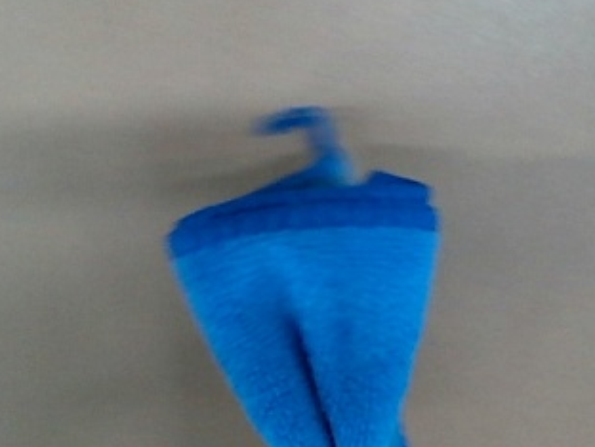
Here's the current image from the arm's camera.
Query: What's the range from the camera to the point at column 328, row 434? Answer in millimeters. Leave out the unit.
Result: 146
Query: What's the range from the camera to the point at column 538, row 381? Answer in millimeters. Leave out the unit.
Result: 265
Query: What's the range from the camera to the point at column 424, row 247? Answer in millimeters. Leave out the unit.
Result: 166
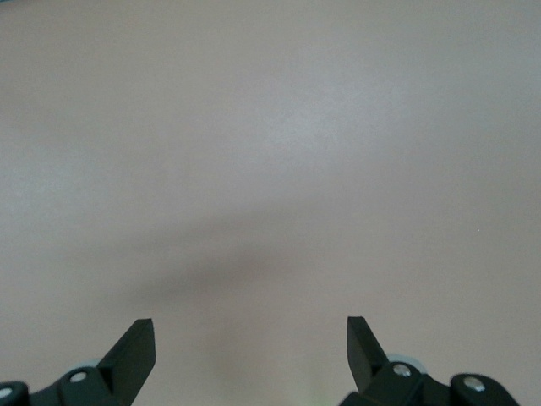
Query: What's the range from the camera to the point at column 295, row 150? Answer in millimeters. Leave out the unit.
Result: 621
Query: What's the range from the camera to the point at column 486, row 392? Answer in millimeters. Leave out the unit.
Result: 92
Query: What's the range from the camera to the point at column 442, row 148? Answer in millimeters. Leave out the unit.
Result: 613
